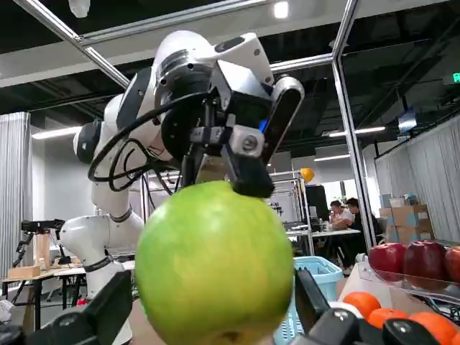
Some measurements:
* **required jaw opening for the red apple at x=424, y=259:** 6.3 centimetres
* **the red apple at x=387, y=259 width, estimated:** 6.8 centimetres
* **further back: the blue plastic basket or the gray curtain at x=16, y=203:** the gray curtain
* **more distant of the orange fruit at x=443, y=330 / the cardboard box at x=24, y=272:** the cardboard box
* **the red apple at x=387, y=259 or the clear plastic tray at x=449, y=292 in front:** the clear plastic tray
